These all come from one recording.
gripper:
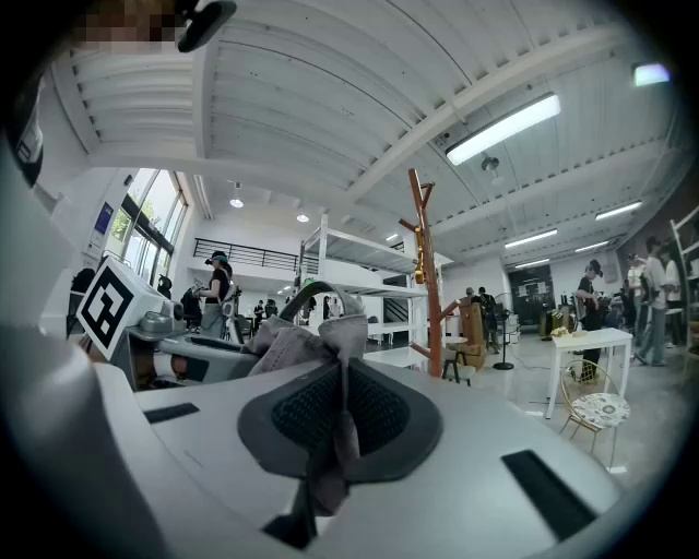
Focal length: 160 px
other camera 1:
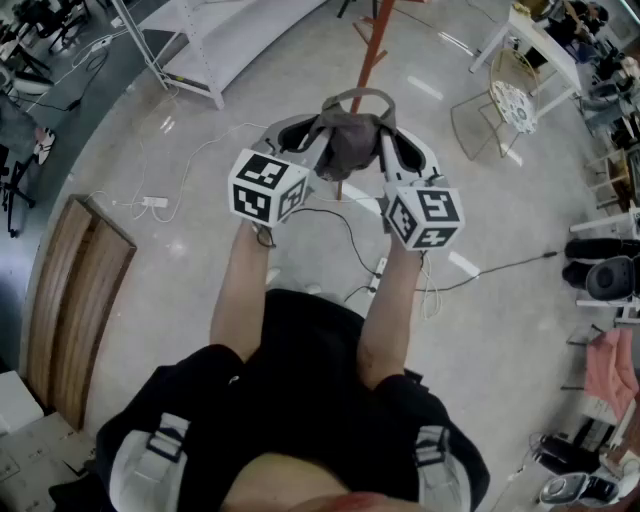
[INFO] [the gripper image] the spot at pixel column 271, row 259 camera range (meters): 6.74
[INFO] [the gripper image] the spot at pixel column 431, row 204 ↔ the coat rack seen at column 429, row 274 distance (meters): 2.68
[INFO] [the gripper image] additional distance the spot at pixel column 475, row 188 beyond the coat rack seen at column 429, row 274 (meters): 1.49
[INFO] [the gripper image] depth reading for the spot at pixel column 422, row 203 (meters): 0.54
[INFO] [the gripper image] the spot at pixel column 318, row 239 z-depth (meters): 1.55
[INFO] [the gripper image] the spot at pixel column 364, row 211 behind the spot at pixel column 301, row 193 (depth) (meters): 0.47
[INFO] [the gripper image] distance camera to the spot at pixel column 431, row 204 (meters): 2.56
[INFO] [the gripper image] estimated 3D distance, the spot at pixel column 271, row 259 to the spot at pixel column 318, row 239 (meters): 6.05
